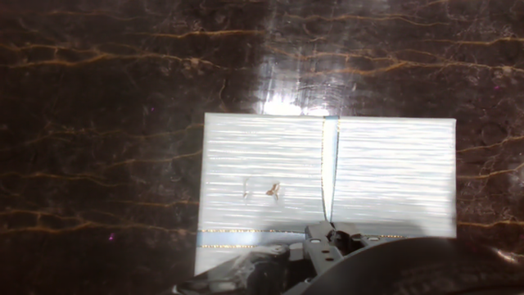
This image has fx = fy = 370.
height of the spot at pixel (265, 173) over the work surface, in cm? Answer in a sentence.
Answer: The spot at pixel (265, 173) is 2.9 centimetres above the work surface.
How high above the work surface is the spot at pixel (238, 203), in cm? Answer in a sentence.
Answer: Relative to the work surface, the height of the spot at pixel (238, 203) is 2.9 centimetres.
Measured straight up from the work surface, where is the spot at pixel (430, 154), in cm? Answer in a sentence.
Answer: Measured up from the work surface, the spot at pixel (430, 154) is at 2.5 centimetres.
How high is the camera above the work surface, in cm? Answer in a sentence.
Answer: The camera is 30.8 centimetres above the work surface.
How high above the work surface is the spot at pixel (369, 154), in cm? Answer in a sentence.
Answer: Relative to the work surface, the height of the spot at pixel (369, 154) is 2.9 centimetres.
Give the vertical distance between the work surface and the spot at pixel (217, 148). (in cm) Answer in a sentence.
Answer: Relative to the work surface, the height of the spot at pixel (217, 148) is 2.0 centimetres.
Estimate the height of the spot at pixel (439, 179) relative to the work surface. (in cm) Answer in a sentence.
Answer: Relative to the work surface, the height of the spot at pixel (439, 179) is 2.7 centimetres.
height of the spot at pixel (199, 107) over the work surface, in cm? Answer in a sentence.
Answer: Relative to the work surface, the height of the spot at pixel (199, 107) is 0.0 centimetres.
